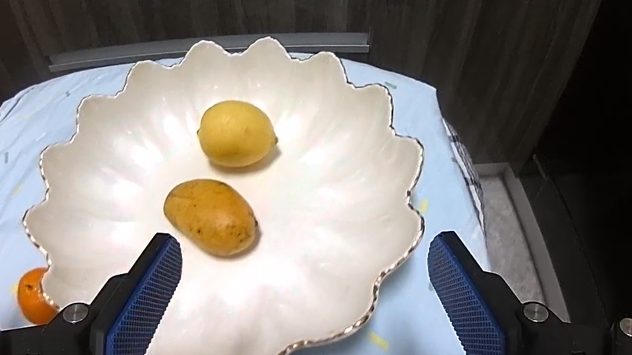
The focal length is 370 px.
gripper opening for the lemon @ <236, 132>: 0.060 metres
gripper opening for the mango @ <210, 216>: 0.049 metres
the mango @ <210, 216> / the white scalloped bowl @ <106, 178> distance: 0.119 metres
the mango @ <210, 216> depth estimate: 0.242 metres
